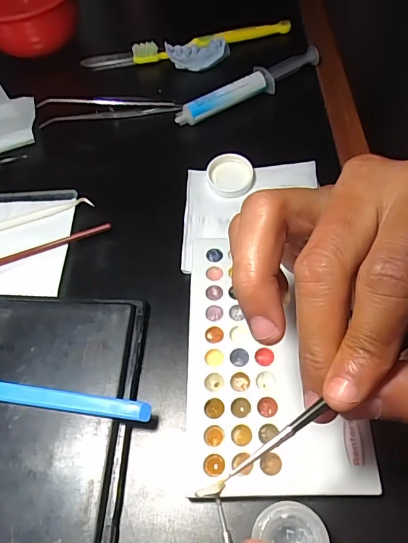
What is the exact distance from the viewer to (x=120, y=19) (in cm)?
57.5

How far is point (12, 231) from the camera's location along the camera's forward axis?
0.997ft

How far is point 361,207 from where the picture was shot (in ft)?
0.504

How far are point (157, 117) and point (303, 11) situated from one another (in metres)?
0.173

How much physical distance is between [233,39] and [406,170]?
32.4 centimetres

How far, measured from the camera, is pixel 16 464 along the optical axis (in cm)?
20.5

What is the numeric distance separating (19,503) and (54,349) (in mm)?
76

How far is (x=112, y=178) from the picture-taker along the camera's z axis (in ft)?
1.209

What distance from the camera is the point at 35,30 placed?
404mm

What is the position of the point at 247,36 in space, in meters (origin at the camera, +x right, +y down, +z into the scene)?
(0.041, -0.223, 0.412)

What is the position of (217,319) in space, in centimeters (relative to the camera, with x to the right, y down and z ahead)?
(0.8, 2.9, 25.0)

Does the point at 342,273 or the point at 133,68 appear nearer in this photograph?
the point at 342,273

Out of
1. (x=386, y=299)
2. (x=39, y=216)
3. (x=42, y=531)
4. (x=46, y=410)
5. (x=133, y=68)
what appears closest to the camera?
(x=386, y=299)

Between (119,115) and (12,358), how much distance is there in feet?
0.744

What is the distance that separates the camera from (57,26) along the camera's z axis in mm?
409

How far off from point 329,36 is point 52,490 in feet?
1.247

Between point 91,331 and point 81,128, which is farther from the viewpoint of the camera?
point 81,128

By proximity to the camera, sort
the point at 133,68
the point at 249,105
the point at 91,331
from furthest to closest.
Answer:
the point at 133,68 → the point at 249,105 → the point at 91,331

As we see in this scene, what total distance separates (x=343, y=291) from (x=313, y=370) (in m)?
0.030

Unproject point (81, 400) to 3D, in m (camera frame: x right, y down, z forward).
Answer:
(-0.063, 0.066, 0.219)

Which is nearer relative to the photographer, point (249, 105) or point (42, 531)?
point (42, 531)

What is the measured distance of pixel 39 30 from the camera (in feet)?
1.332

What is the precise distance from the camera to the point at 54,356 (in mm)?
237
